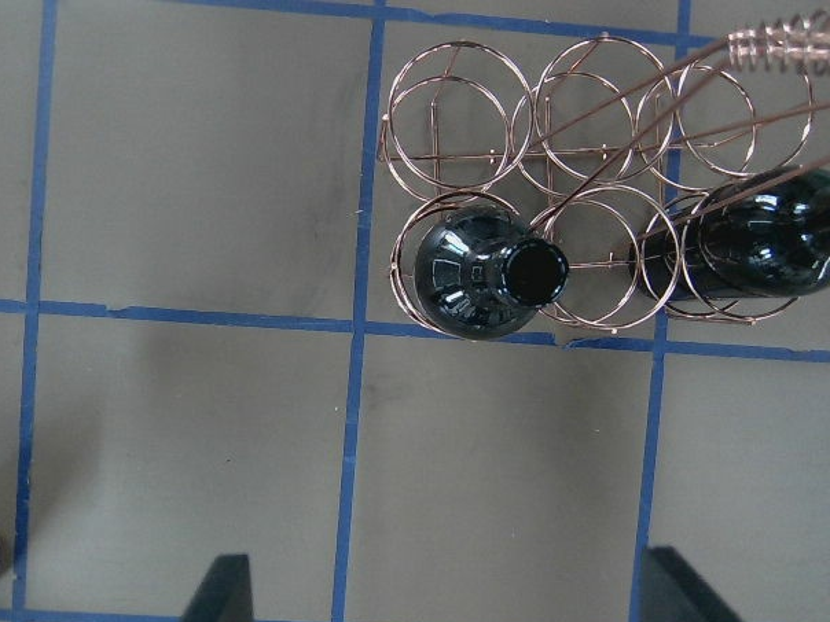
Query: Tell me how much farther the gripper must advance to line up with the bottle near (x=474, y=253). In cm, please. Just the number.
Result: 15.1
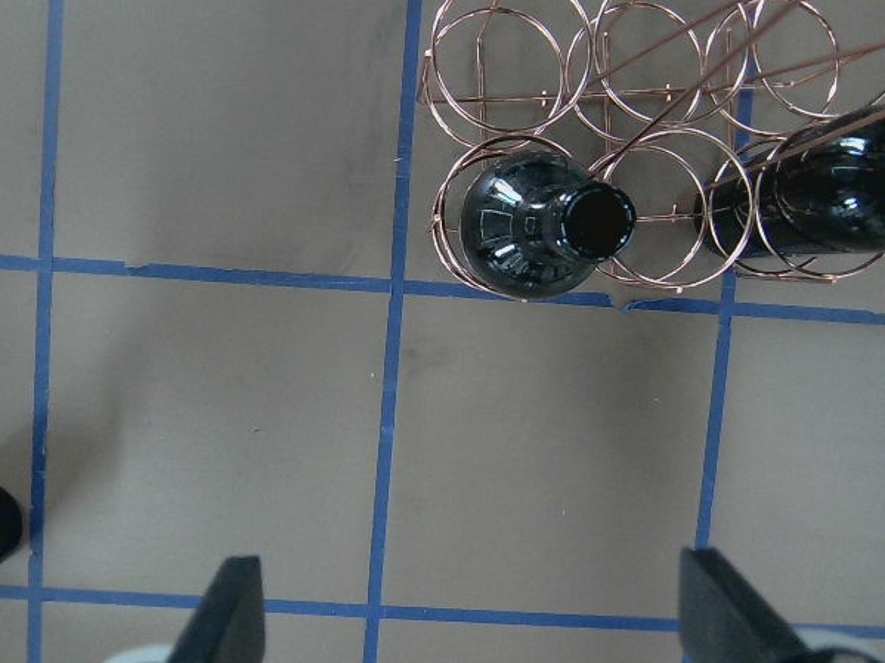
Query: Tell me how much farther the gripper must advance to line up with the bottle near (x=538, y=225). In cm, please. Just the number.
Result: 12.8
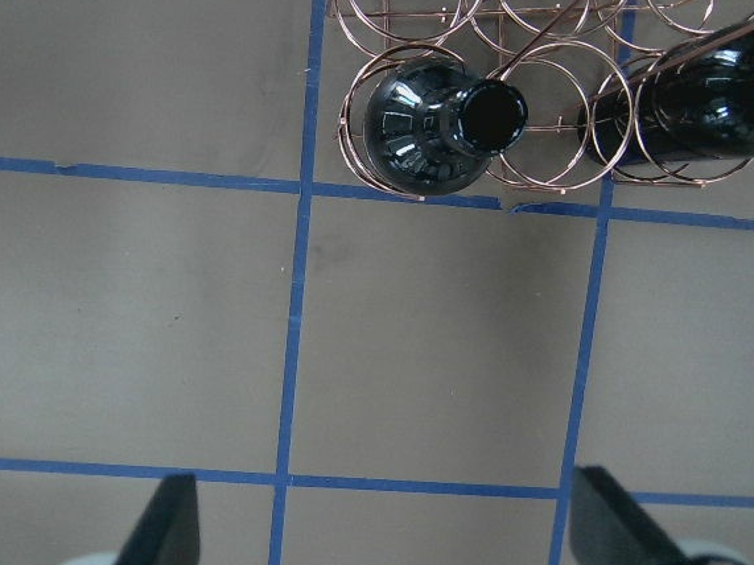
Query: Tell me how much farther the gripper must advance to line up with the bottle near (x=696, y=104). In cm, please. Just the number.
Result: 17.5
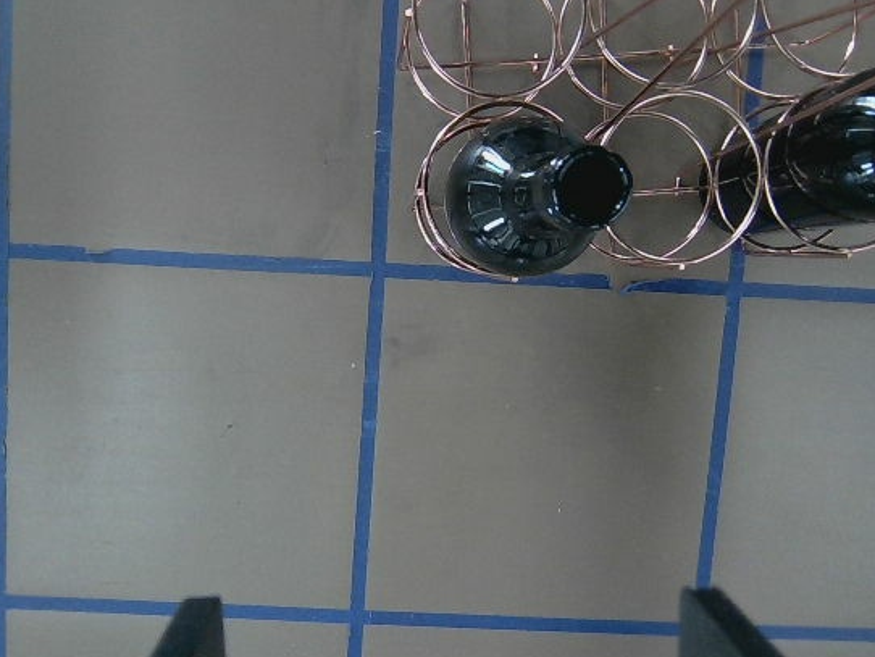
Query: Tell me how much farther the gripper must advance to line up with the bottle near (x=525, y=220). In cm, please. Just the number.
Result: 15.0
